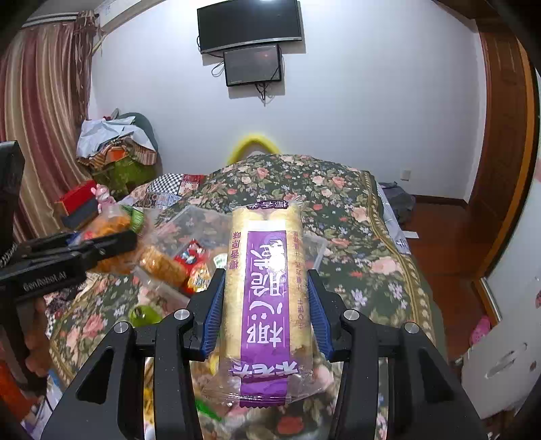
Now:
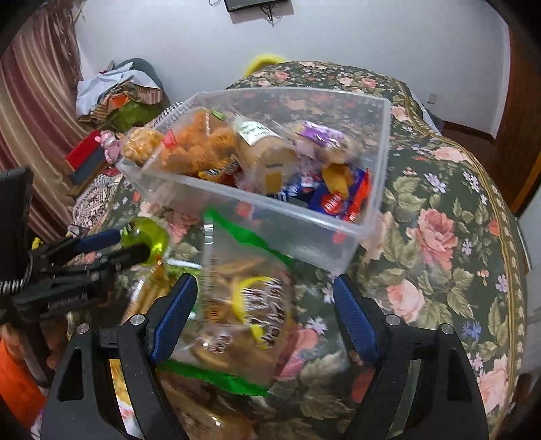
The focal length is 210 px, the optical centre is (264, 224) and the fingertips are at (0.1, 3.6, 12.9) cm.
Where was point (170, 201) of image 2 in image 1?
[163, 293]
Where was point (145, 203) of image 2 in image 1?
[143, 288]
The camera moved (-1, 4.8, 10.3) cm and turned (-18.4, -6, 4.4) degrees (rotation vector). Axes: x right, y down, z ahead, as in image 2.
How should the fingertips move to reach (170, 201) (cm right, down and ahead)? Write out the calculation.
In image 1: (163, 293)
Lens distortion: too large to triangulate
Depth by eye ≈ 20.6 cm
Right of the camera ≈ -10.0 cm
Down from the camera ≈ -2.4 cm
Offset = (right, down, depth) − fingertips = (-10.0, -2.4, 20.6) − (0.1, 3.6, 12.9) = (-10.1, -6.0, 7.7) cm
If I closed now, would that point be between the fingertips? no
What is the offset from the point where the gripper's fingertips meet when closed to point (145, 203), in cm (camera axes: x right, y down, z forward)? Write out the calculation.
In image 1: (143, 288)
Lens distortion: too large to triangulate
Depth by eye ≈ 25.6 cm
Right of the camera ≈ -16.4 cm
Down from the camera ≈ -2.9 cm
Offset = (right, down, depth) − fingertips = (-16.4, -2.9, 25.6) − (0.1, 3.6, 12.9) = (-16.5, -6.5, 12.7) cm
If I closed now, would that point be between the fingertips? no
